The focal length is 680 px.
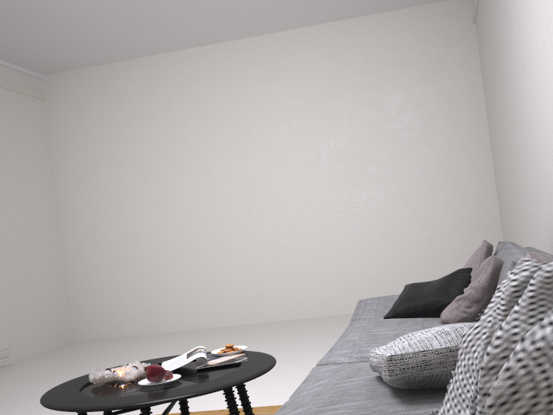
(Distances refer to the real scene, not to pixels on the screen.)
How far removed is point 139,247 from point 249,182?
1.52m

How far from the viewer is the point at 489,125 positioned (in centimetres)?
692

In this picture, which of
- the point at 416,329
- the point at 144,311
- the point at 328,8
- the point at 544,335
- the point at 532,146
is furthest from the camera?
the point at 144,311

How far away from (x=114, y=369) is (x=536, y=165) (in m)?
2.65

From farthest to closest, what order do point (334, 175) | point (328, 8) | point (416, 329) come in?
point (334, 175) > point (328, 8) > point (416, 329)

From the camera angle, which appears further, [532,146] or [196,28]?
[196,28]

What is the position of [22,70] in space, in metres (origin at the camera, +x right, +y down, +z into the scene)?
(-2.88, -1.55, 7.87)

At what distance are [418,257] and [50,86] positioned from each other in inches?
189

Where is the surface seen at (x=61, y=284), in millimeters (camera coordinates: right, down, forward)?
(-2532, 907, 8096)

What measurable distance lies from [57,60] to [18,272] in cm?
240

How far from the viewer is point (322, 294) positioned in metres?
7.47

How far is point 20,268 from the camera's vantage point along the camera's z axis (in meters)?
7.40

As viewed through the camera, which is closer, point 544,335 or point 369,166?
point 544,335

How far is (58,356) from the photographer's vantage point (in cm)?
707

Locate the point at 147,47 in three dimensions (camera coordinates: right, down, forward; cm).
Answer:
(-143, -178, 766)

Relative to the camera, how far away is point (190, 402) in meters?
4.21

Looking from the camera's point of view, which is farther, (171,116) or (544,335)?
(171,116)

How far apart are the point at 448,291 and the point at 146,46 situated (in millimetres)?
5350

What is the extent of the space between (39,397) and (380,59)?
4.75 metres

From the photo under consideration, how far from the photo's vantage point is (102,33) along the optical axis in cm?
702

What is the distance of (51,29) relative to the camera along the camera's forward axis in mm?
6711

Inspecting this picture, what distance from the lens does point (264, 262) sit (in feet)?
25.0

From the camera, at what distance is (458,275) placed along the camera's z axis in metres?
3.44
